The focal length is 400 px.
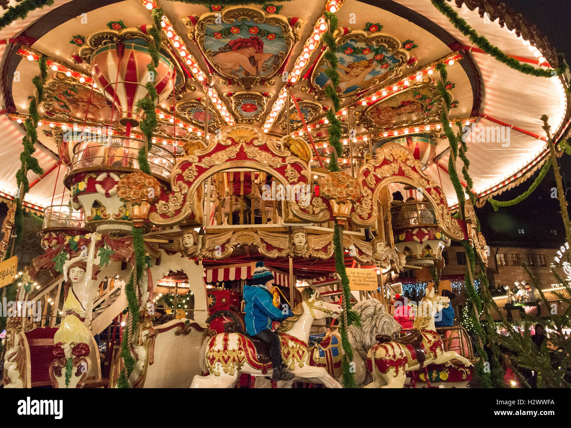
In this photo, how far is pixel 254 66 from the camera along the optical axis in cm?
802

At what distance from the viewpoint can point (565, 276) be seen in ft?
81.0

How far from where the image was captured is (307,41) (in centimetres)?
724

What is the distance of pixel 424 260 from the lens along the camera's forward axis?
824cm

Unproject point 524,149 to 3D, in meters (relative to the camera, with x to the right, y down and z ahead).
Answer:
(5.85, -1.58, 9.70)

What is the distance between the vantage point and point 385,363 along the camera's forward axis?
5670mm

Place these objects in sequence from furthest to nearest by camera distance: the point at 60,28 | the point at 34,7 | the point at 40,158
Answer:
the point at 40,158
the point at 60,28
the point at 34,7

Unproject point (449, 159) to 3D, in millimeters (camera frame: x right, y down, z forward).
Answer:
(2539, -836, 6118)

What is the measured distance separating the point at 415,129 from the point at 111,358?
29.7 ft

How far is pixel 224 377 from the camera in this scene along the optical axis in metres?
4.89

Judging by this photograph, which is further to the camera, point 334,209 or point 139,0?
point 139,0

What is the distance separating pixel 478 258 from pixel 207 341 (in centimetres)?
477

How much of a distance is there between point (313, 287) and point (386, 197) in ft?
13.8

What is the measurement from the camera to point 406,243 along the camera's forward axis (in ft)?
27.1

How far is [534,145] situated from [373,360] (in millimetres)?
6951

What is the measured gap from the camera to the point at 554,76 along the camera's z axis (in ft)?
21.4

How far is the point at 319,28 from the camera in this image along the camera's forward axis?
22.6 feet

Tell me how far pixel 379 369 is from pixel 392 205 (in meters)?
3.82

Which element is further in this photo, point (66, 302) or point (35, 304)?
point (35, 304)

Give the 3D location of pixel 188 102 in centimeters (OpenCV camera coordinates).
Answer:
(-230, -265, 938)

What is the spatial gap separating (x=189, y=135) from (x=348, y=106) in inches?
181

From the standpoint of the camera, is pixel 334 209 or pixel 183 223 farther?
pixel 183 223

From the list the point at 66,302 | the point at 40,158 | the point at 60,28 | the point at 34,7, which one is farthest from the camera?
the point at 40,158
